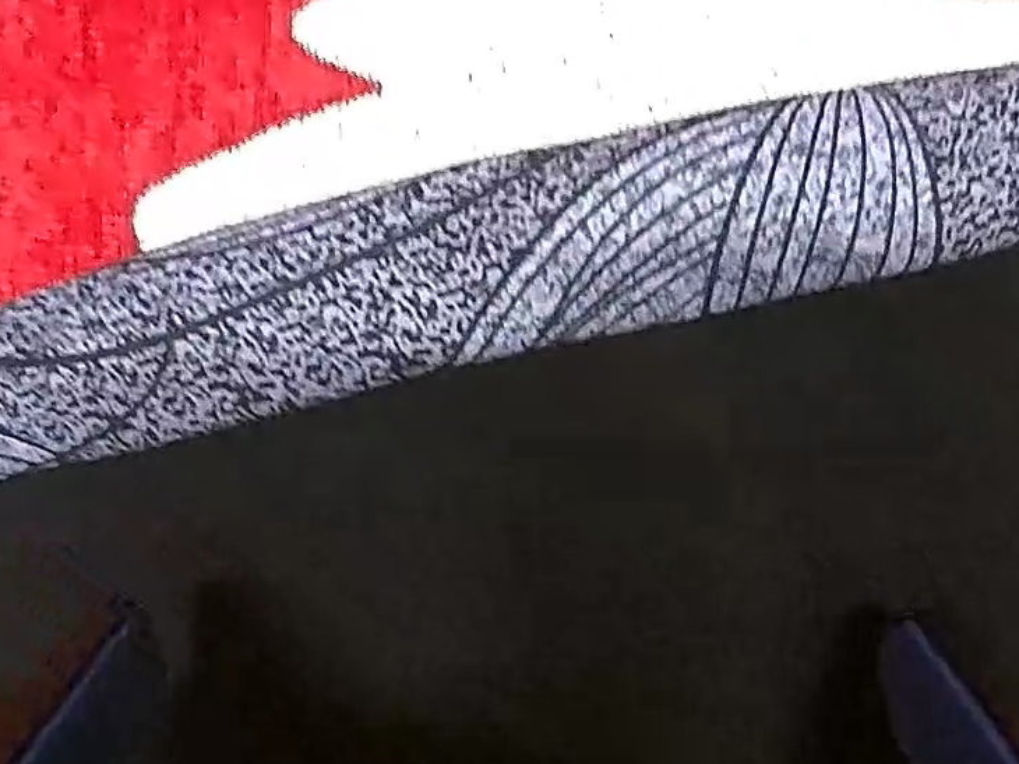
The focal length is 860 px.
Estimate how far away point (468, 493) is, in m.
0.121
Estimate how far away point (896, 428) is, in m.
0.117
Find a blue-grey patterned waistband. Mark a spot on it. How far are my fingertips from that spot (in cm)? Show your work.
Where the fingertips would meet: at (517, 581), depth ~ 13.1 cm
Blue-grey patterned waistband: at (854, 186), depth ~ 11.6 cm
Forward = object depth - fingertip depth = 11.6 - 13.1 = -1.5 cm
Right of the fingertips ~ 4.9 cm
Down from the fingertips ~ -5.9 cm
Straight-line distance = sqrt(forward**2 + right**2 + down**2) = sqrt((-1.5)**2 + 4.9**2 + (-5.9)**2) = 7.8 cm
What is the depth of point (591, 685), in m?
0.107
